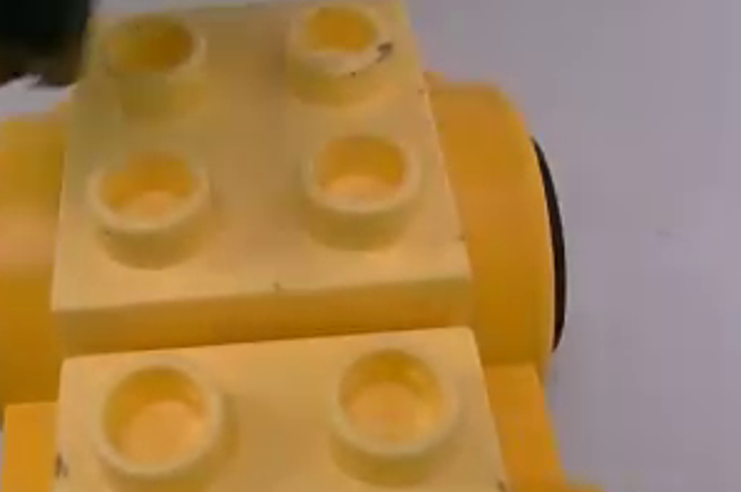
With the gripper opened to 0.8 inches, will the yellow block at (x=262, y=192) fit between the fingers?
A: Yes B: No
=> B
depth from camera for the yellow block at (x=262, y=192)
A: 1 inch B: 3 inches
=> B
